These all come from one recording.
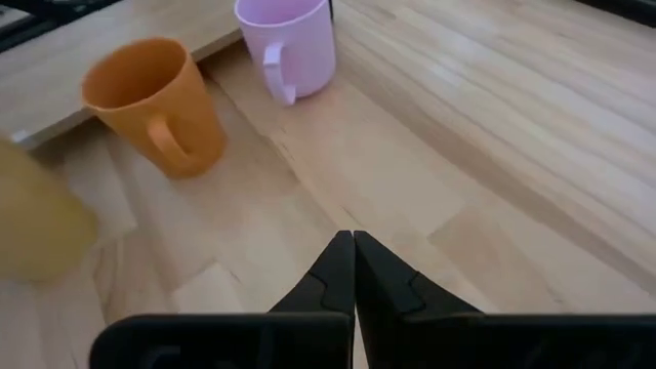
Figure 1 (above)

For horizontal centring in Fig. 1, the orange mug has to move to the right.
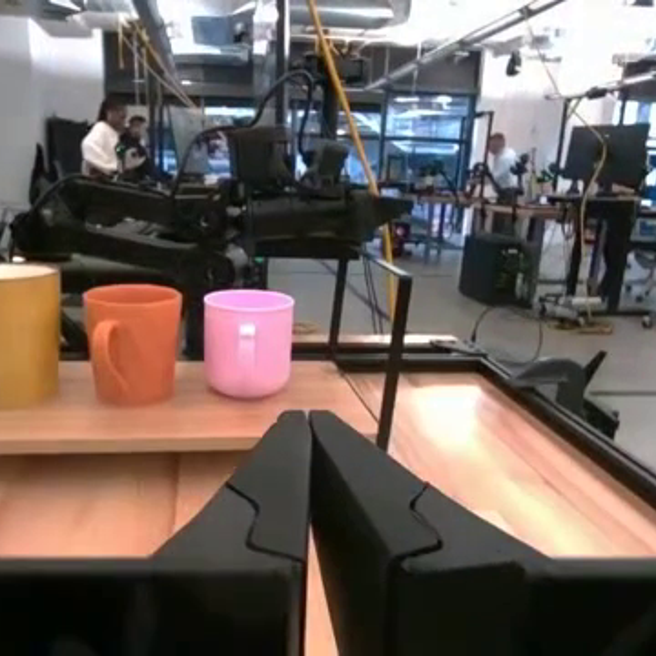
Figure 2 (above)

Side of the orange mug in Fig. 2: left.
